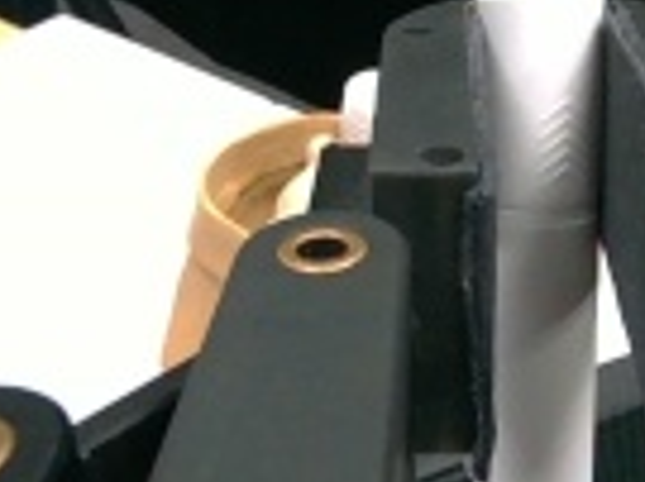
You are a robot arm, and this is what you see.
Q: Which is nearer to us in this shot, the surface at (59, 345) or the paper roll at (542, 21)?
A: paper roll at (542, 21)
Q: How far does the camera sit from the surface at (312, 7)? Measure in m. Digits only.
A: 1.094
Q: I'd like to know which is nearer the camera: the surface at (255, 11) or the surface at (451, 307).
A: surface at (451, 307)
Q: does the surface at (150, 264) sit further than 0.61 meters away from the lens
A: no
